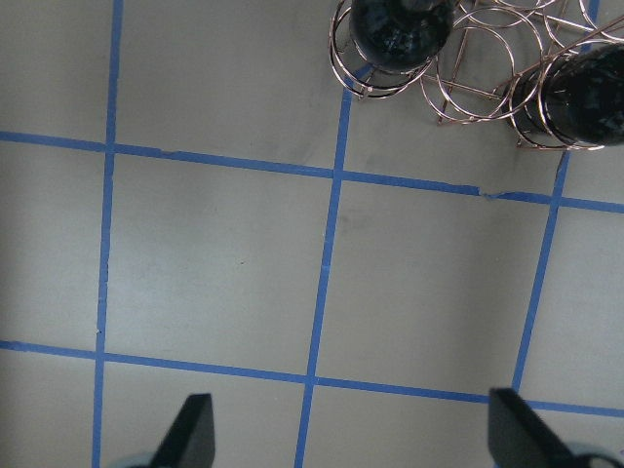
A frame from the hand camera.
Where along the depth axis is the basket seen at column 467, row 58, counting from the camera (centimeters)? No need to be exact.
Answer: The depth is 46 centimetres.
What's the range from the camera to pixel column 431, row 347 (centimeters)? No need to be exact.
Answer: Roughly 52 centimetres.
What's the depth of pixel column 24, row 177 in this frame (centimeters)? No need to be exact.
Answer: The depth is 49 centimetres.
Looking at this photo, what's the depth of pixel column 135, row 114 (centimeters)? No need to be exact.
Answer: It's roughly 47 centimetres from the lens.
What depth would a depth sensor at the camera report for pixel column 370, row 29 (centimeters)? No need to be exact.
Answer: 30 centimetres, roughly.
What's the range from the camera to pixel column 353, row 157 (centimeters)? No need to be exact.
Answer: The camera is 48 centimetres from pixel column 353, row 157.
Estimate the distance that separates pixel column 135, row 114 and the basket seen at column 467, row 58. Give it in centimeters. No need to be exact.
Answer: approx 35 centimetres
